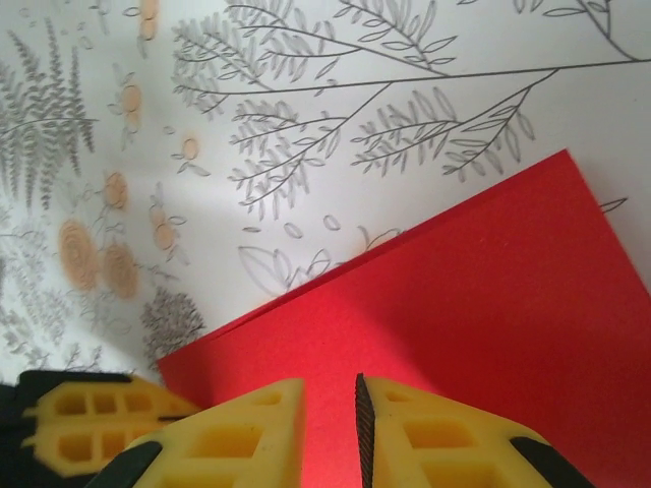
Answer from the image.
Could you tell me how far to the left or right the flower-printed table cover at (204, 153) is from the fingers?
1) right 48 millimeters
2) left 48 millimeters
2
Could you tell me how far to the left or right the red paper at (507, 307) is from the fingers?
1) right 45 millimeters
2) left 45 millimeters
1
What is the projected distance from the fingertips to the red paper along the approach direction? A rough figure will do.
15 millimeters
would 40 millimeters of forward travel leave the gripper short of the flower-printed table cover
1) No
2) Yes
2
